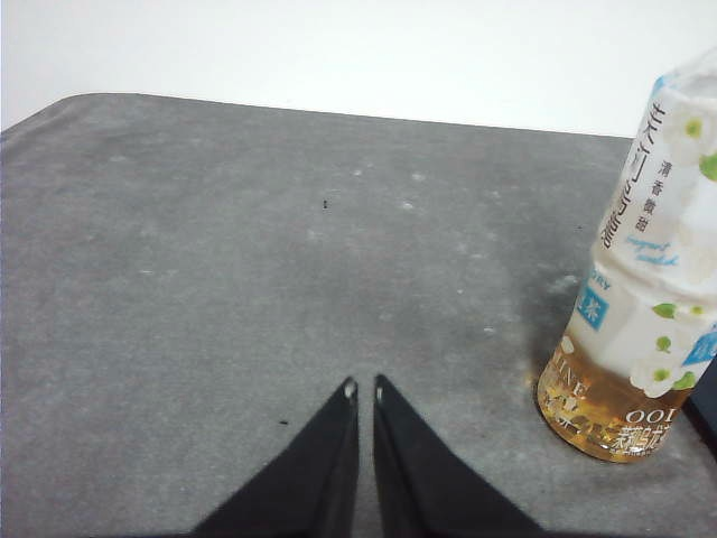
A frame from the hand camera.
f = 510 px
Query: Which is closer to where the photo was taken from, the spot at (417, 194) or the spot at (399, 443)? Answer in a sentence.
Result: That's the spot at (399, 443).
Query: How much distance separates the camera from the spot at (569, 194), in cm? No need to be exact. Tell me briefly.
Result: 53 centimetres or so.
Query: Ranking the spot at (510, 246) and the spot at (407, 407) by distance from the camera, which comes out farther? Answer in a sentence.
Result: That would be the spot at (510, 246).
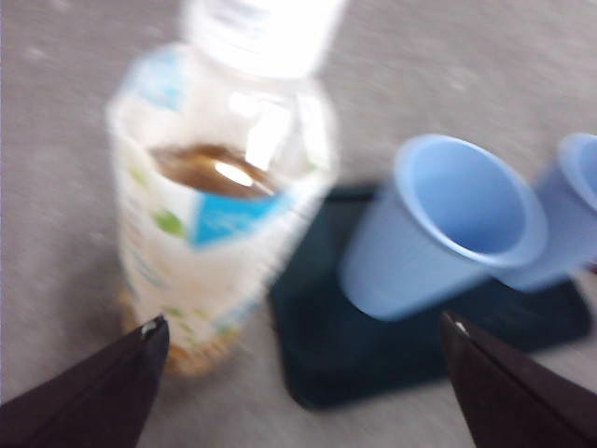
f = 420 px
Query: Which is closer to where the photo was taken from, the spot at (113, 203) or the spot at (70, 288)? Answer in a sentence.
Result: That's the spot at (70, 288).
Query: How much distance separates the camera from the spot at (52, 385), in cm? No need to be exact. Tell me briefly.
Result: 8 centimetres or so.
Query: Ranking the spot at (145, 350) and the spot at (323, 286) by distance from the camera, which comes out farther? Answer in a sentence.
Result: That would be the spot at (323, 286).
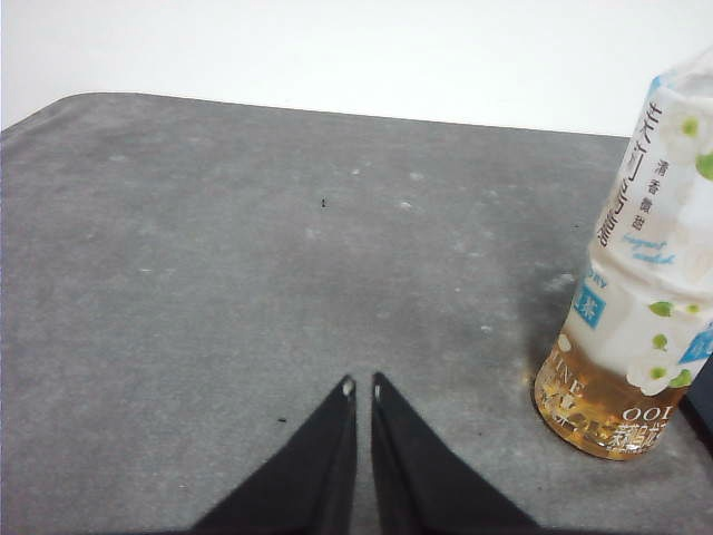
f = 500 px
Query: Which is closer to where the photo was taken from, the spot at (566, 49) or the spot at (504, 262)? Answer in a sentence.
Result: That's the spot at (504, 262).
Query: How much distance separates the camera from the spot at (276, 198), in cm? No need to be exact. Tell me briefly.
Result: 46 centimetres or so.
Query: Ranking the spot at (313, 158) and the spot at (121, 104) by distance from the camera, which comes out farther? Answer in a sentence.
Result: That would be the spot at (121, 104).
